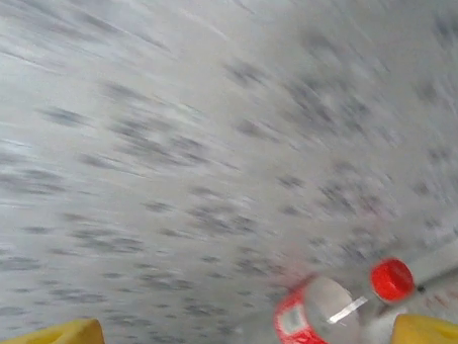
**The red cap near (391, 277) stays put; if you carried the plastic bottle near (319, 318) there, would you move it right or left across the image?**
Right.

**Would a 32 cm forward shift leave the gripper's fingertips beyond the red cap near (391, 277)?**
Yes.

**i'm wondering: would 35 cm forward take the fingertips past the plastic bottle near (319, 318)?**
Yes.

